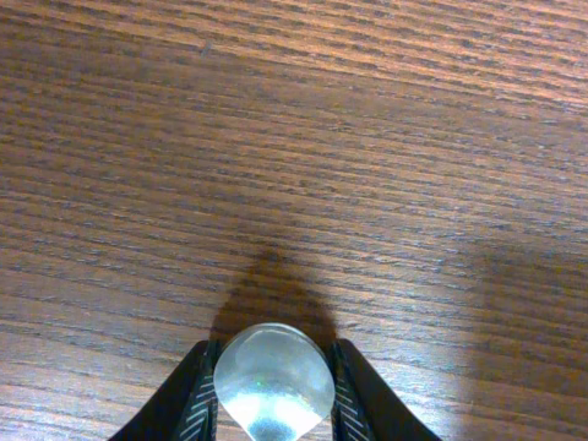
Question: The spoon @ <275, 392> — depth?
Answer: Somewhere near 8.5 centimetres.

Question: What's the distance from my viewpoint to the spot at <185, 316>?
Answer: Approximately 9.7 centimetres.

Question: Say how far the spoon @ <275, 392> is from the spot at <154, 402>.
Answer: Best guess: 2.9 centimetres.

